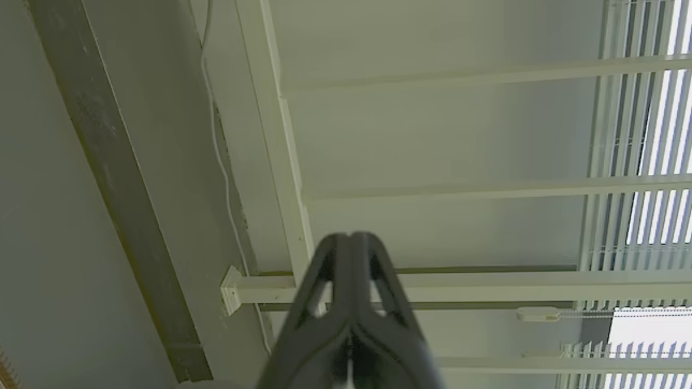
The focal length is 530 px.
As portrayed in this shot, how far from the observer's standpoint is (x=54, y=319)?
64.6cm

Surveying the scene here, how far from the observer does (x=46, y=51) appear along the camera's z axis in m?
0.661

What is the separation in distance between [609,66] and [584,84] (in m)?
0.186

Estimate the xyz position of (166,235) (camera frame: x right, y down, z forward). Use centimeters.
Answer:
(-27.9, 6.4, 79.7)

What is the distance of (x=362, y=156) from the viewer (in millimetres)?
1106

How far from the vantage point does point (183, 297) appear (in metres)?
0.846

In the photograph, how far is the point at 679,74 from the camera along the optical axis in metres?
0.821

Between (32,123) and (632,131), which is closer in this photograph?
(32,123)

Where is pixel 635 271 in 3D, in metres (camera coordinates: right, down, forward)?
(0.514, 0.137, 0.925)

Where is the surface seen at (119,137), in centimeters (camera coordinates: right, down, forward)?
(-31.3, -8.0, 71.4)

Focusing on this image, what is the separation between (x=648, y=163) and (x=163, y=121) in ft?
2.605

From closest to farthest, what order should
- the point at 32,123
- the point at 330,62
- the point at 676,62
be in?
1. the point at 32,123
2. the point at 676,62
3. the point at 330,62

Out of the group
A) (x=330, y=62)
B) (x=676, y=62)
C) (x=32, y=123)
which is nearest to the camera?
(x=32, y=123)

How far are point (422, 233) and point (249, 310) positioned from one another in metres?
0.418

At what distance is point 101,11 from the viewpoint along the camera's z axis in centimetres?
66.9

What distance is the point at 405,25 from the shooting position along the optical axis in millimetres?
970

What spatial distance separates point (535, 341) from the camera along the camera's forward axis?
111.7cm

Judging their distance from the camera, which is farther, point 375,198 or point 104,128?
point 375,198

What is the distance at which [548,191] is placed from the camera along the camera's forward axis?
833 mm

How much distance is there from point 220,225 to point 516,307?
0.622 meters

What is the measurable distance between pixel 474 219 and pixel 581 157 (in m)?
0.238

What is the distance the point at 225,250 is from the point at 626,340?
2.731ft
